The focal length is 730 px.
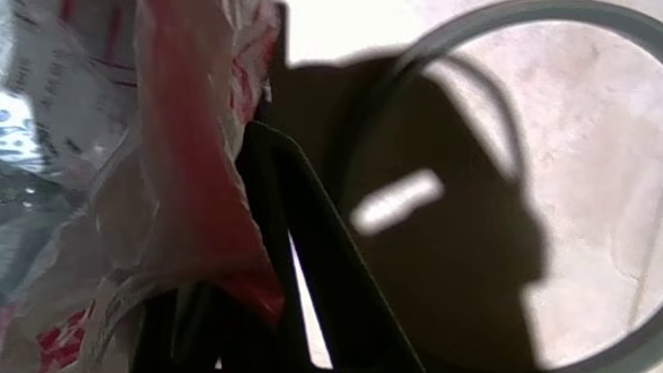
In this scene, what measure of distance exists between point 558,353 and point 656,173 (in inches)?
5.17

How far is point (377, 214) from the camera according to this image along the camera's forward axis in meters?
0.471

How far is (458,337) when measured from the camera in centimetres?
50.5

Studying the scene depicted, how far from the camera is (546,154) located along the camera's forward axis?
1.578 ft

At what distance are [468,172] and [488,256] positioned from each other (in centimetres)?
5.8

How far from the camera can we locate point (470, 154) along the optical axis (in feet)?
1.549

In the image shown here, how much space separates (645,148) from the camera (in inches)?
19.38

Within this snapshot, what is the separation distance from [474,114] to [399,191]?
65 millimetres

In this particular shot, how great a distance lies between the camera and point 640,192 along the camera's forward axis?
50.0cm

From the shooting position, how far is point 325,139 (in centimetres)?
45.3

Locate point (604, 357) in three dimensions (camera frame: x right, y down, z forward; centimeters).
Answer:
(17.5, 11.3, 52.5)

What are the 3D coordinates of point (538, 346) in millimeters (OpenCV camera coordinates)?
(131, 105, 517)

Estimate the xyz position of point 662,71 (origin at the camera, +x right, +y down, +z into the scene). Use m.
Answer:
(0.193, -0.069, 0.480)

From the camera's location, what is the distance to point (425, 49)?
1.468 feet

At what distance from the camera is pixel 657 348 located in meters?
0.527
